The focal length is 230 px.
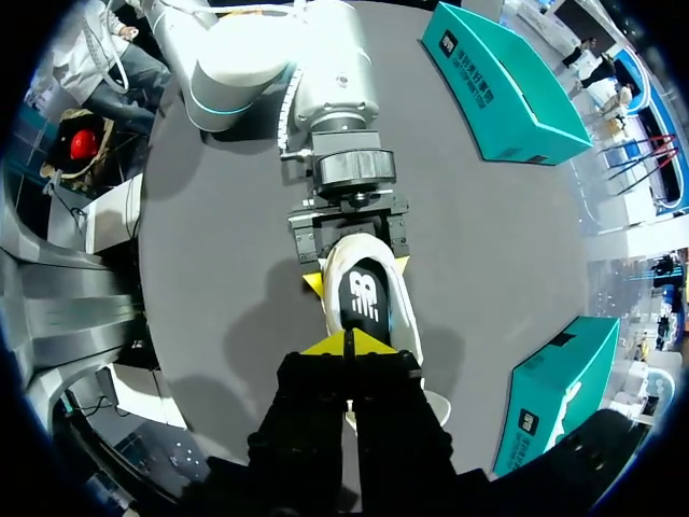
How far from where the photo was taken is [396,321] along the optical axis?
0.23 meters

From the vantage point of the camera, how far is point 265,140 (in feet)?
0.99

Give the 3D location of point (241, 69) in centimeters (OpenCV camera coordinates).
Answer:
(-10.3, -17.5, 15.3)

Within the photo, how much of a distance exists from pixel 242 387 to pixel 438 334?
296 millimetres

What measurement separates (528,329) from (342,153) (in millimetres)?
444

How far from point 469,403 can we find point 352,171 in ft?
1.35

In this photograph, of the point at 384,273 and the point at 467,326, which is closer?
the point at 384,273

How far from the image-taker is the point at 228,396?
0.26 meters

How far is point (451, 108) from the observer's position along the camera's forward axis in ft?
1.14

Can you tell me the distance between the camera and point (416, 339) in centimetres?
20.0

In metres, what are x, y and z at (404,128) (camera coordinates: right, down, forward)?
(0.094, -0.197, 0.329)

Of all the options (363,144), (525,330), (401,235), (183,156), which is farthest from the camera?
(525,330)

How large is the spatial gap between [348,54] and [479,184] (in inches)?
11.43

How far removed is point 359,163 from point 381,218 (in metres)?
0.11

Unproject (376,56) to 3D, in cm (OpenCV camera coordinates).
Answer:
(6.1, -39.9, 34.7)

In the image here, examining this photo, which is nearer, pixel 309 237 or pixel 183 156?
pixel 309 237

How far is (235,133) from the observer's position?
0.982 ft

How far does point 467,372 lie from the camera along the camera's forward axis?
0.970 feet

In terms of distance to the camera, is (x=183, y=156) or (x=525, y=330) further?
(x=525, y=330)

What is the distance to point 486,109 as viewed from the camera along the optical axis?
0.29 m

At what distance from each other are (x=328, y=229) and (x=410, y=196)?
12.8 centimetres

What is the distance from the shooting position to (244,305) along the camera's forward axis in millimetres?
276

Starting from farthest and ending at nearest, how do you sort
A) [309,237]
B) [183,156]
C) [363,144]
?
[183,156] > [309,237] > [363,144]
